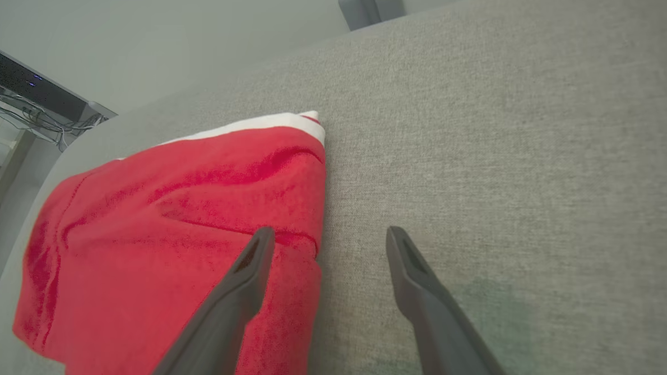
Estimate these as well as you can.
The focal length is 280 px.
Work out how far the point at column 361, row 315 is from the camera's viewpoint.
Depth: 12.3 cm.
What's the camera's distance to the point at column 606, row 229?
10.2 cm or so.
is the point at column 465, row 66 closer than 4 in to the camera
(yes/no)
No.
